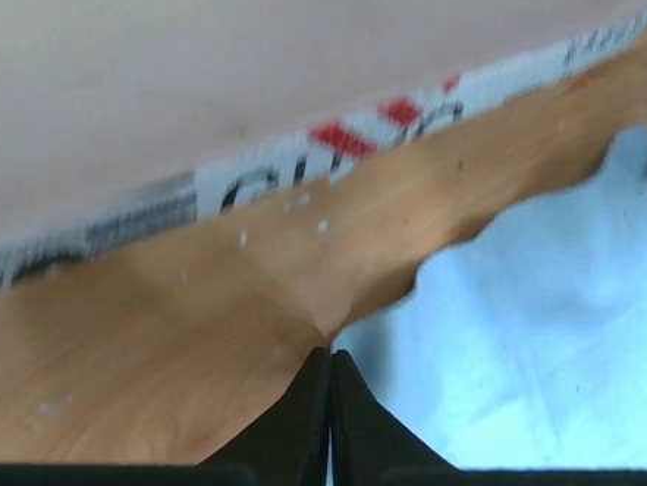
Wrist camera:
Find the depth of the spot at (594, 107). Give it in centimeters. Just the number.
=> 16.1
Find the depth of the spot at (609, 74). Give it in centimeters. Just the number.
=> 16.0
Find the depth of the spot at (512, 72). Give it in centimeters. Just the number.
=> 9.1
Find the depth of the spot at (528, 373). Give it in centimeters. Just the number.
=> 17.9
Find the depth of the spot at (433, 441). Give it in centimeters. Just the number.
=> 17.3
